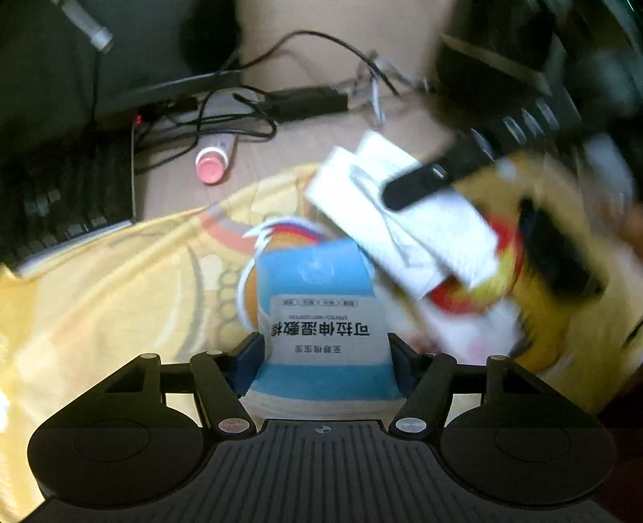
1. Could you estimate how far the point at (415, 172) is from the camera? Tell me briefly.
The range from the camera to the point at (415, 172) is 5.7 in.
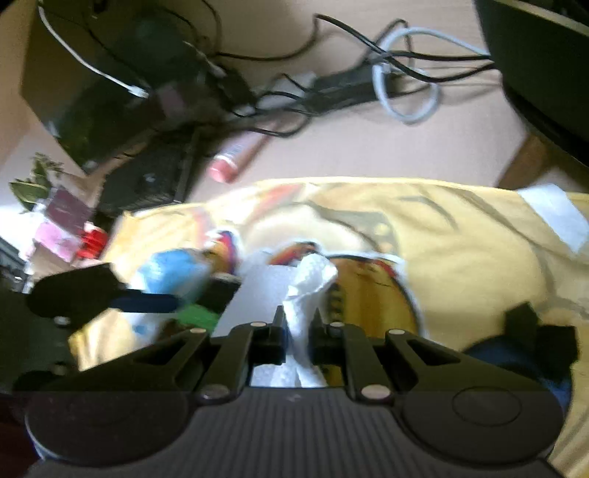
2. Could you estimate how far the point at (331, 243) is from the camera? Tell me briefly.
The range from the camera to the point at (331, 243) is 8.5 in.
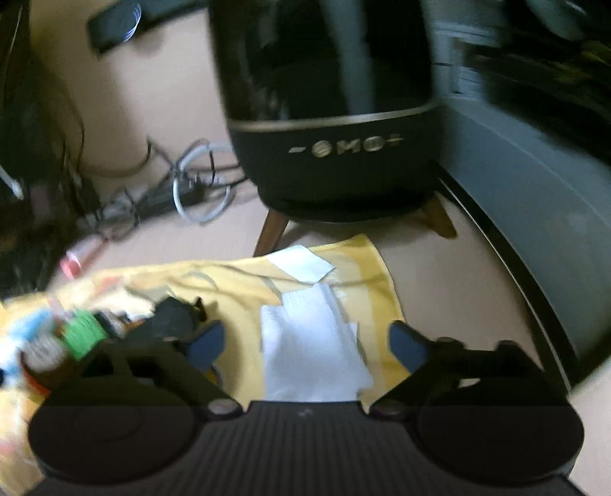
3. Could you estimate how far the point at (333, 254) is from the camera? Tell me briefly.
The range from the camera to the point at (333, 254) is 11.1 in.
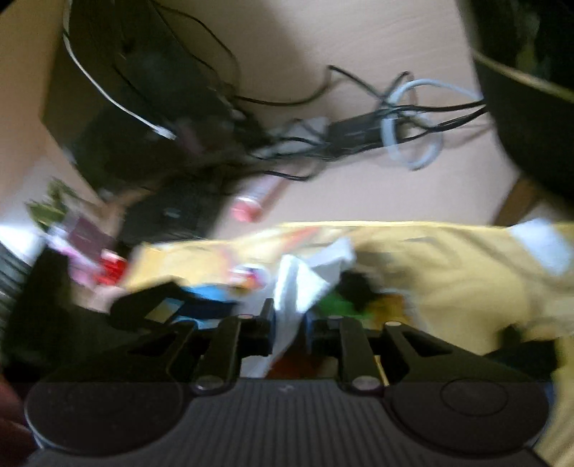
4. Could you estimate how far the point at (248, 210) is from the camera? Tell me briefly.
The range from the camera to the point at (248, 210) is 14.4 in.
